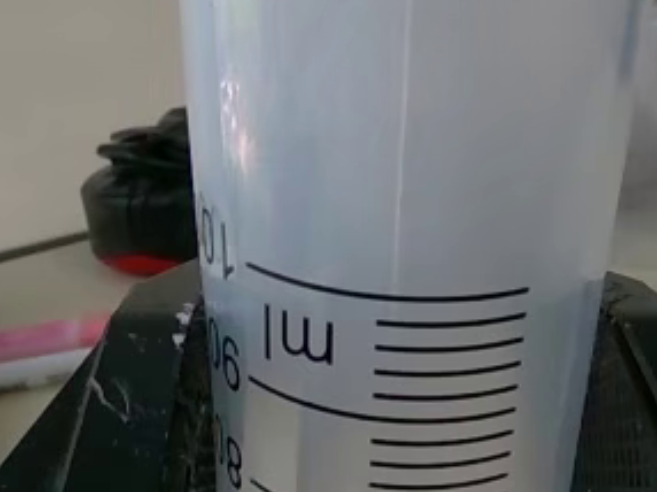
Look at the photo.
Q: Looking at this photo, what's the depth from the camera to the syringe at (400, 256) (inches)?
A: 2.7
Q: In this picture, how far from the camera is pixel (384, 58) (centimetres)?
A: 6.5
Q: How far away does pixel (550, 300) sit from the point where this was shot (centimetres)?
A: 7.3
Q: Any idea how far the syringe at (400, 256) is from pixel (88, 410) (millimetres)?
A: 26
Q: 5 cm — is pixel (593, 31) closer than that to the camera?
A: No
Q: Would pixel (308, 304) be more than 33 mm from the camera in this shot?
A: Yes
